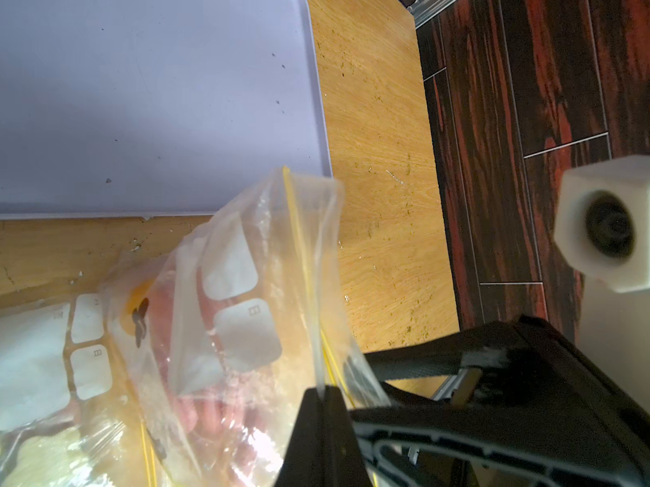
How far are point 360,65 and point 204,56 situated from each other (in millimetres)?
266

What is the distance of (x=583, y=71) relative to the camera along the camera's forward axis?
0.465 metres

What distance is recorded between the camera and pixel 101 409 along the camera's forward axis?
0.161 m

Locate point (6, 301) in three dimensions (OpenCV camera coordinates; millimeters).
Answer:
(-181, 31, 149)

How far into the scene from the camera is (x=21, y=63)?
6.36 inches

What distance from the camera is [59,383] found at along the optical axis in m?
0.143

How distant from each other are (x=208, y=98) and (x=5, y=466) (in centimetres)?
25.6

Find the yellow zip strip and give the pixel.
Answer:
[299, 252]

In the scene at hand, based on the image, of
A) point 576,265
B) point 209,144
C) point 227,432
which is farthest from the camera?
point 209,144

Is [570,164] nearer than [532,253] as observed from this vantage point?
Yes

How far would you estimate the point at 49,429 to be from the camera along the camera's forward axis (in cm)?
13.7

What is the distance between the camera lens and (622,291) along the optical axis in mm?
80

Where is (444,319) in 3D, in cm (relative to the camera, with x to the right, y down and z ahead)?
(23.8, 14.4, 55.4)

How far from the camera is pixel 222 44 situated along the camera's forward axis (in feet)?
0.852

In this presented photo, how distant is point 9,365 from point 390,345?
0.390 meters

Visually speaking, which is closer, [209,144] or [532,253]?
[209,144]

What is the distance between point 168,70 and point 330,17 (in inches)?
10.62

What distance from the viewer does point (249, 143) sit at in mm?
270
